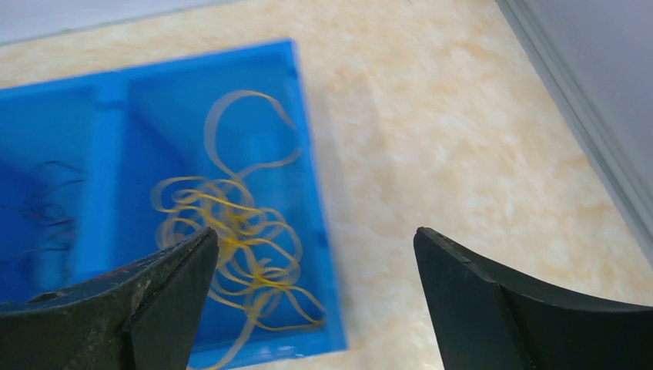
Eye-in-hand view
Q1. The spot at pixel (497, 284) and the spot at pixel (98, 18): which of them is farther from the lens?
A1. the spot at pixel (98, 18)

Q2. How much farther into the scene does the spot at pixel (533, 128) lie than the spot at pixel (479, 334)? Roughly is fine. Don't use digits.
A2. twenty-six centimetres

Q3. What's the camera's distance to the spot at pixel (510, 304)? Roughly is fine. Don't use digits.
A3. eight centimetres

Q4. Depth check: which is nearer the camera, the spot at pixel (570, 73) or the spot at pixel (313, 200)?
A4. the spot at pixel (313, 200)

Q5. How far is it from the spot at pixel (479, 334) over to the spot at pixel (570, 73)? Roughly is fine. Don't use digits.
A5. forty-two centimetres

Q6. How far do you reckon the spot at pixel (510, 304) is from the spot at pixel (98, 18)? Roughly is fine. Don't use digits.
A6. sixty centimetres

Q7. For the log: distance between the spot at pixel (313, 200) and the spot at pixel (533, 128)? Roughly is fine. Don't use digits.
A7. twenty-eight centimetres

